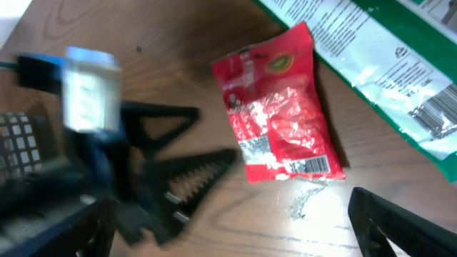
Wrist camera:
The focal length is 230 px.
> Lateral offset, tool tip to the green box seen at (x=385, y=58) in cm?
right by 13.6
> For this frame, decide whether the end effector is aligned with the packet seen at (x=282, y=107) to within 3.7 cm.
nope
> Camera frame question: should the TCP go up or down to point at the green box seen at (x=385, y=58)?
up
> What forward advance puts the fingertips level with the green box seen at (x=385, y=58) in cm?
13.4
